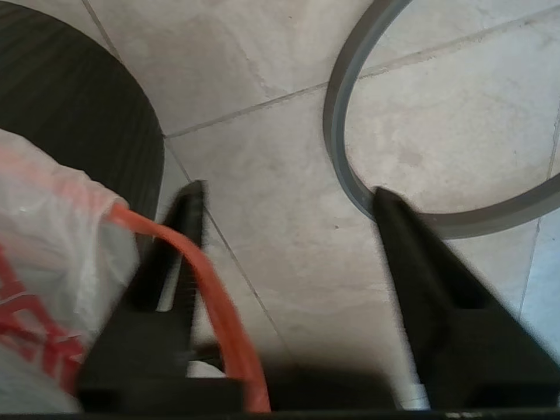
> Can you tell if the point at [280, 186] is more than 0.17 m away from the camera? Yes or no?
yes
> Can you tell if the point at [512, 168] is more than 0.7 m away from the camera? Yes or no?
no
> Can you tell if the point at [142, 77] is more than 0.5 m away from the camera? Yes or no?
no
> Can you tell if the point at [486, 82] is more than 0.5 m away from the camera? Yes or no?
no
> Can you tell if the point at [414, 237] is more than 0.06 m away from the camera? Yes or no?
yes
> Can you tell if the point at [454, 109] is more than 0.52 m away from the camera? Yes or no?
no
